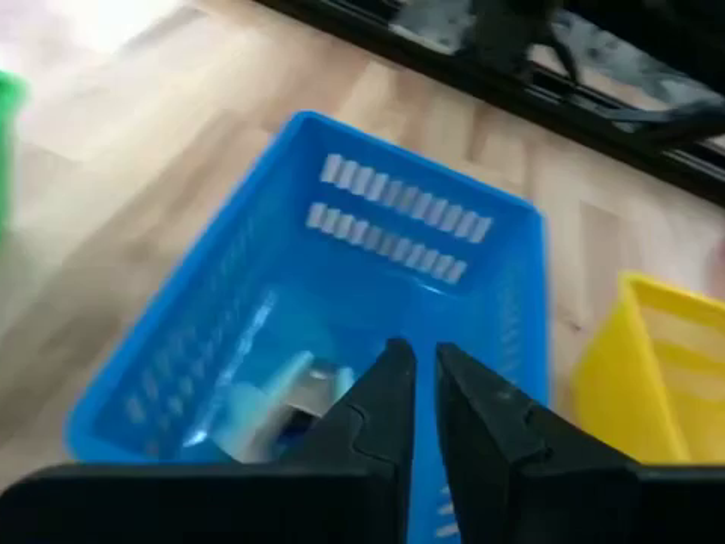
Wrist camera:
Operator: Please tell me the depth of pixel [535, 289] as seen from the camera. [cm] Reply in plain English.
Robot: The camera sees pixel [535, 289] at a depth of 17.8 cm.
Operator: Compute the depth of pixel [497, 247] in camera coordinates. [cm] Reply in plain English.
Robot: Pixel [497, 247] sits 21.5 cm from the camera.
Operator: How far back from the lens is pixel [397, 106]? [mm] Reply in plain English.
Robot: Pixel [397, 106] is at a depth of 343 mm.
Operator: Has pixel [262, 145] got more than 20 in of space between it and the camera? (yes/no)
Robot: no
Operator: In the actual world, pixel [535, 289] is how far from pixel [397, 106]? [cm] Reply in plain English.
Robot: Pixel [535, 289] and pixel [397, 106] sit about 21.0 cm from each other.
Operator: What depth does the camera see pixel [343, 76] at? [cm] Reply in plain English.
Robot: The camera sees pixel [343, 76] at a depth of 34.7 cm.
